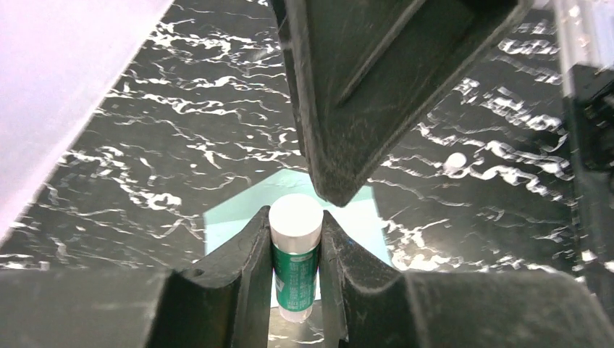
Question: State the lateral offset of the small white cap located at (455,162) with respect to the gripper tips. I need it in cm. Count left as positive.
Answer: -22

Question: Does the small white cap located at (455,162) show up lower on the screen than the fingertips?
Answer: Nope.

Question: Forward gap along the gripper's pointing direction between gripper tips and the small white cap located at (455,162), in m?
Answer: 0.21

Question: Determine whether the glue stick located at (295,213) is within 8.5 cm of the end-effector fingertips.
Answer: Yep.

